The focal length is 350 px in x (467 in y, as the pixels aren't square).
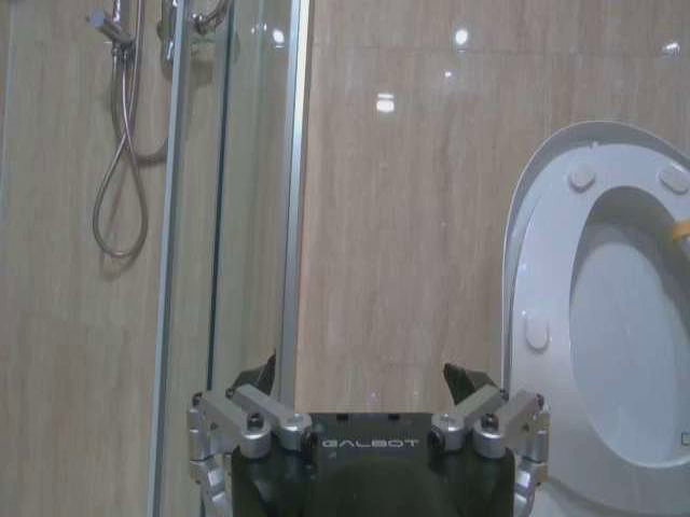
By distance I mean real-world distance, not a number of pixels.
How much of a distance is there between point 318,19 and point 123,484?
1.010 m

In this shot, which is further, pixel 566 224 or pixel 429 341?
pixel 429 341

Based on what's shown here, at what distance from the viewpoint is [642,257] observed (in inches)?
22.40

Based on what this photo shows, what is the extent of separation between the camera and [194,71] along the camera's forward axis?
49.1 cm

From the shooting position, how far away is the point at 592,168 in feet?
1.780

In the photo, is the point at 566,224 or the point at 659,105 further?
the point at 659,105

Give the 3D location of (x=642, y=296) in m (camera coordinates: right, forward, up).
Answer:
(0.480, 0.560, -0.038)

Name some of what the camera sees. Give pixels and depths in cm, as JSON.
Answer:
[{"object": "raised lid", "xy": [631, 354], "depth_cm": 55.0}]

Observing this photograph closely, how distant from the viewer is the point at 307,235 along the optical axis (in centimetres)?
88.7

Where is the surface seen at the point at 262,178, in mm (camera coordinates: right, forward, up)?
(-173, 721, 135)

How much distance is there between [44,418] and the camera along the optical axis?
0.905 meters

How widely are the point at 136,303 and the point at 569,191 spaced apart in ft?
3.187

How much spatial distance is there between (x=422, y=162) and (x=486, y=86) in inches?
8.35

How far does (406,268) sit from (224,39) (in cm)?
53.9

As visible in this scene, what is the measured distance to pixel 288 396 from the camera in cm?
83.0

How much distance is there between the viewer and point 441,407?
821 mm

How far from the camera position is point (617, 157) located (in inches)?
21.54
